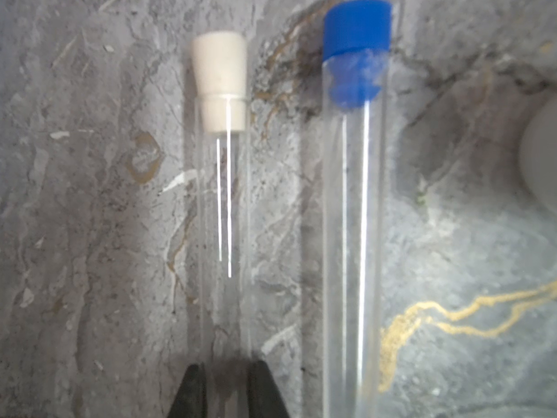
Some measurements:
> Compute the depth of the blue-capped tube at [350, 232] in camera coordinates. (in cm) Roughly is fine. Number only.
9
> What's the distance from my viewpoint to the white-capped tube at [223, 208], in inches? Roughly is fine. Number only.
4
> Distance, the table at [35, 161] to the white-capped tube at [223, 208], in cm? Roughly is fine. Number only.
6
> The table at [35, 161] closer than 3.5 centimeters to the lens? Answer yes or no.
No.
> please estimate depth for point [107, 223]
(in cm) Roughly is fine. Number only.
9
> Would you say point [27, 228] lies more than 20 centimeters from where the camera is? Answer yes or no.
No.
